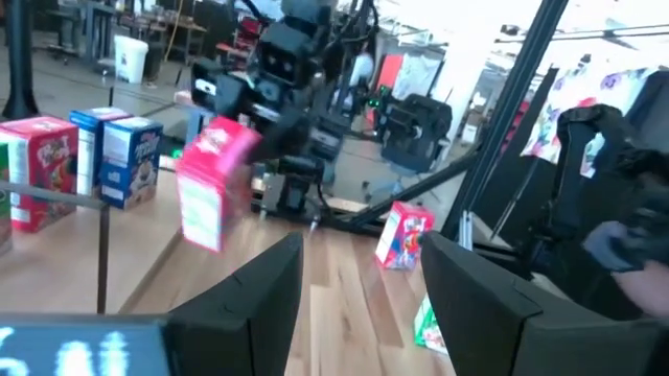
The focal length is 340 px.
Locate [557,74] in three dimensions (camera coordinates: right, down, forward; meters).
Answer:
(2.038, -1.073, 3.093)

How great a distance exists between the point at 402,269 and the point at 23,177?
22.55 inches

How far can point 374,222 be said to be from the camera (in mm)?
765

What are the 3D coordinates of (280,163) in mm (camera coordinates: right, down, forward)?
(-112, -54, 675)

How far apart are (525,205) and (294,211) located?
2895 millimetres

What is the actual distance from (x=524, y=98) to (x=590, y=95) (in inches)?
105.65

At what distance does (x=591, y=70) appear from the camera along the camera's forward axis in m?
2.752

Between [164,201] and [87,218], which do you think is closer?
[87,218]

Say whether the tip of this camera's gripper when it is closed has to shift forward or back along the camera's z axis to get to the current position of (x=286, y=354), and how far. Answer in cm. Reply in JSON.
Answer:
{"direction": "back", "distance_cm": 2.4}

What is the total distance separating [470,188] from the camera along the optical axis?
2.346ft

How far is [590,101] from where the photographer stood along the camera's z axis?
265.7 cm

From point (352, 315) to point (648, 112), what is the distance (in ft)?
8.851

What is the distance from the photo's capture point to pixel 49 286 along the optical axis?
1.098 feet

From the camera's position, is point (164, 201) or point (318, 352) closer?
point (318, 352)

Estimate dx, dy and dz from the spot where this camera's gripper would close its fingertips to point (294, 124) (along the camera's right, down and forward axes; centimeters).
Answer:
(-5.4, -8.7, 23.9)

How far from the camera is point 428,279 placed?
99 millimetres

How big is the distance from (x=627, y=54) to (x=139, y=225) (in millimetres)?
3438

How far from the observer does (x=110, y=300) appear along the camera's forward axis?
0.340m

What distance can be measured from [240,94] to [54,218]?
0.297m

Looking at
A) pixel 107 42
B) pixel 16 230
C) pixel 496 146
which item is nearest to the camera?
pixel 16 230

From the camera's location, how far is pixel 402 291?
58.3cm

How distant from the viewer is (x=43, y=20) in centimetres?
450.0

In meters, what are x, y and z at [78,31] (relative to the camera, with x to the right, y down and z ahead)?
(-3.591, -2.216, 4.665)

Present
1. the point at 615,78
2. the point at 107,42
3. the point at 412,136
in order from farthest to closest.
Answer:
the point at 107,42
the point at 615,78
the point at 412,136

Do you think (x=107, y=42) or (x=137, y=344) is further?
(x=107, y=42)

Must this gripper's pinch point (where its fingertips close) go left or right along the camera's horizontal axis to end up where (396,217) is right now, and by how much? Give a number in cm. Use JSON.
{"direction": "right", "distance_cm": 9.8}

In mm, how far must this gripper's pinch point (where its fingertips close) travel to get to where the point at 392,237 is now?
522
